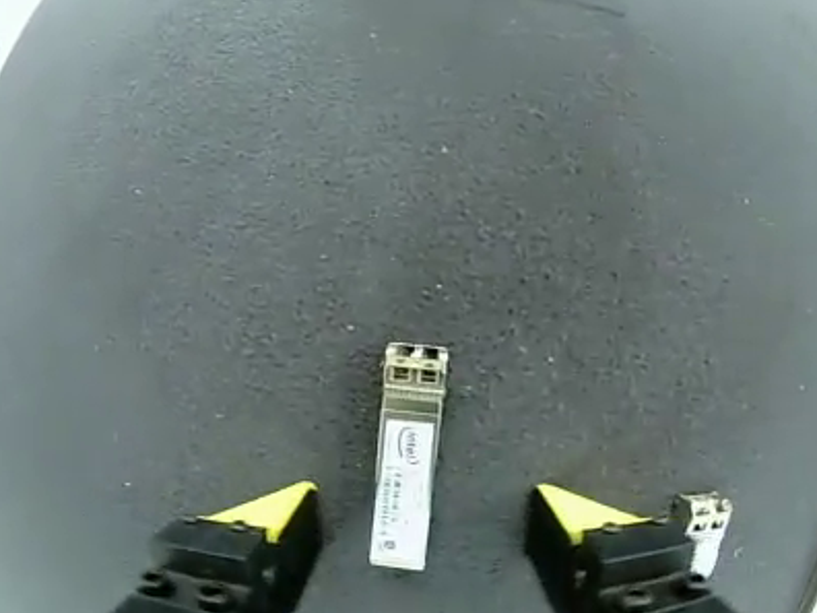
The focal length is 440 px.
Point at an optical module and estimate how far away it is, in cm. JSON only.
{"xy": [407, 481], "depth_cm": 9.9}
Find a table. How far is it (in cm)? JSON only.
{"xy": [362, 131], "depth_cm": 11.2}
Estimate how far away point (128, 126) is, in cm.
11.9
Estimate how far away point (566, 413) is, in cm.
10.5
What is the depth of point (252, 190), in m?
0.113
